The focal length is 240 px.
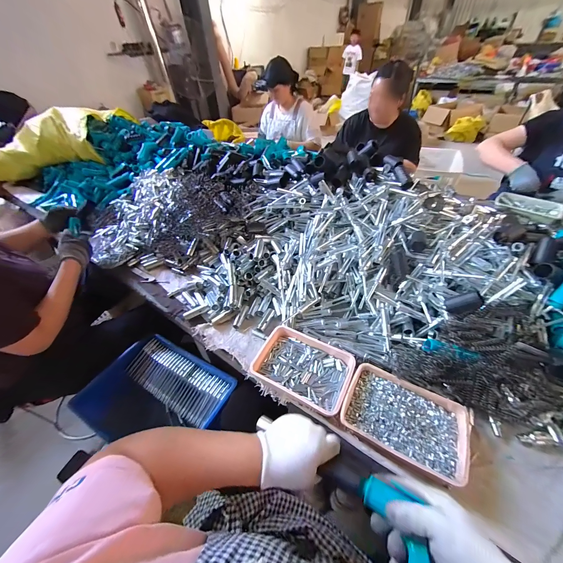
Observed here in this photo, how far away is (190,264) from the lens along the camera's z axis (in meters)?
0.818

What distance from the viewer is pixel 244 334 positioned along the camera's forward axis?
24.50 inches

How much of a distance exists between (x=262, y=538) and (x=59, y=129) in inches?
66.17

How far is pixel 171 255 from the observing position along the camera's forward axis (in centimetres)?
83.0

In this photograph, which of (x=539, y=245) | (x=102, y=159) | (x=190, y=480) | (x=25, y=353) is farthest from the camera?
(x=102, y=159)

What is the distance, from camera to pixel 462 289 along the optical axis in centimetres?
58.2

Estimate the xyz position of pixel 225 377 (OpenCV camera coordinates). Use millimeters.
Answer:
(-173, 293, 739)

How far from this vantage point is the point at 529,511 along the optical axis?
0.374 metres

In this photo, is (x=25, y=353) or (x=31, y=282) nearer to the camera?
(x=25, y=353)

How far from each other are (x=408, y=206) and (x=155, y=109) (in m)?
1.892

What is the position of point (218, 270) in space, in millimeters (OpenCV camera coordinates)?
(-202, -34, 774)

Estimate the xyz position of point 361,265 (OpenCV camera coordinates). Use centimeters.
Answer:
(20.5, -4.0, 62.4)

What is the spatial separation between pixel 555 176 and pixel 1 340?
225.3 cm

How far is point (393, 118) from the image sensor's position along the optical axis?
1422mm

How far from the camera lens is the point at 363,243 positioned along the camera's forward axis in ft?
2.088

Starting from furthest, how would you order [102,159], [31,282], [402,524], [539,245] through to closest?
[102,159], [31,282], [539,245], [402,524]

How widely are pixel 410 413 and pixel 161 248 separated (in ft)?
2.772

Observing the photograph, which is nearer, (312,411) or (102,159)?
(312,411)

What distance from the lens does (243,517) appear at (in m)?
0.449

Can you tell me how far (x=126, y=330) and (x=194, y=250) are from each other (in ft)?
1.425

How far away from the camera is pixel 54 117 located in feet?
3.732

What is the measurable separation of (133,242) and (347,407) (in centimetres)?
87.1

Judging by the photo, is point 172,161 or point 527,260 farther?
point 172,161
